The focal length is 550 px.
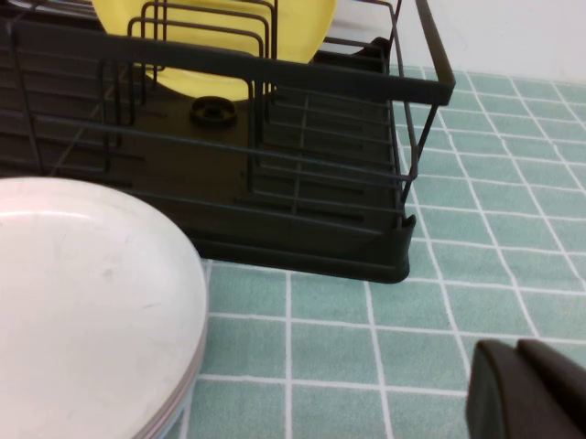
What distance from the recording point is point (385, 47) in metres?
0.571

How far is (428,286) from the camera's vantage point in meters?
0.367

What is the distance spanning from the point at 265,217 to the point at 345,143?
0.133m

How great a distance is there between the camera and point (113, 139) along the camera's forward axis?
0.416 meters

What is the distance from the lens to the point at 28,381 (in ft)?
0.824

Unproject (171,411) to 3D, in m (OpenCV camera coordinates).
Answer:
(-0.049, 0.080, 0.241)

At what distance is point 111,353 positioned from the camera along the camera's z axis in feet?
0.861

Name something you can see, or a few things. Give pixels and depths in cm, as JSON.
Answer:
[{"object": "green tiled table", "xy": [403, 351], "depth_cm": 32.2}]

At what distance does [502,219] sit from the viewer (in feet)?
1.425

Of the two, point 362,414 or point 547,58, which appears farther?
point 547,58

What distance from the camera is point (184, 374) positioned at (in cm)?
24.3

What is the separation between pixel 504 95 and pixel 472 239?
0.259 meters

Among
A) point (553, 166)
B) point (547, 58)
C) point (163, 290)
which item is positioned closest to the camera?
point (163, 290)

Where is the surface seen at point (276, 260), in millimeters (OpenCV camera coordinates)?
(-6, 22, 357)

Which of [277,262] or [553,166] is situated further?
[553,166]

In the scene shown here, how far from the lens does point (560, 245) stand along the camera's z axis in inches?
16.51

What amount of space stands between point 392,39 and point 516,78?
171 millimetres

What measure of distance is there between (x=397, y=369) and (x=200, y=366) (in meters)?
0.109
